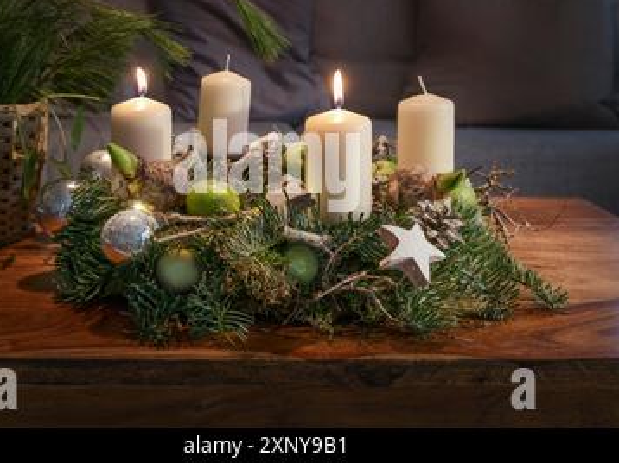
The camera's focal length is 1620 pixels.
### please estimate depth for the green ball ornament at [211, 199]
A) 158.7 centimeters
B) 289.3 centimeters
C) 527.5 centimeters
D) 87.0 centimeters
A

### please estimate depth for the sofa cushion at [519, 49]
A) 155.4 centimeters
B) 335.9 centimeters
B

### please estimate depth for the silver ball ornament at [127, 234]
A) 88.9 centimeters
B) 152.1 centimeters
B

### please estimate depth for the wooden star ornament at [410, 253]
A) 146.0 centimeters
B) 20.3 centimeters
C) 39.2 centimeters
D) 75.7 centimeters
A

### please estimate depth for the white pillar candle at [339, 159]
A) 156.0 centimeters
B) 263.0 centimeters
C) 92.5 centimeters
A

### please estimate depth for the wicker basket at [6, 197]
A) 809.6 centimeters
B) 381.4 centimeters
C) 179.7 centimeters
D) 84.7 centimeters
C

